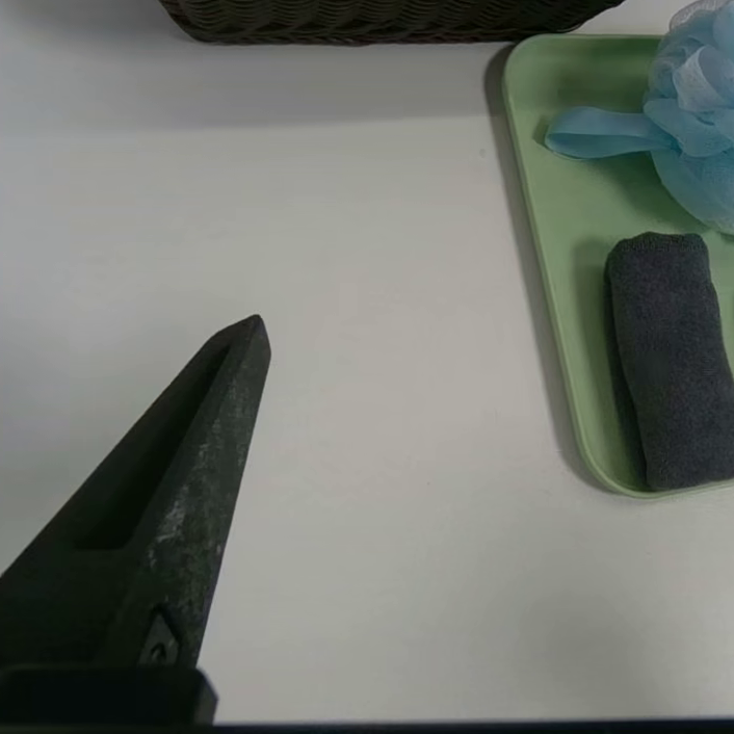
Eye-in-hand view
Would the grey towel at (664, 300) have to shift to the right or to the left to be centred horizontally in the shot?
left
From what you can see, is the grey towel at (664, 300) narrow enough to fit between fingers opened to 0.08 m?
yes
